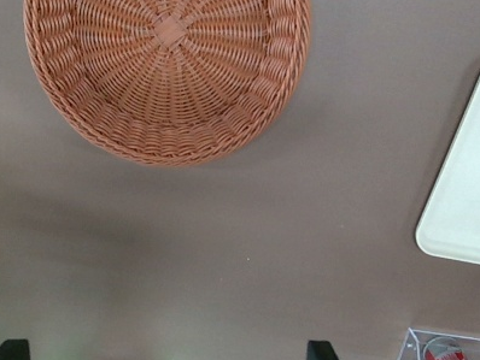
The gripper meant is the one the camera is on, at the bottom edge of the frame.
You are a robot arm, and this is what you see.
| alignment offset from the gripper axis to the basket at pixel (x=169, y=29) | Left: 0.028 meters and up: 0.178 meters |
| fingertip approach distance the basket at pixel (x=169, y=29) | 0.394 meters |
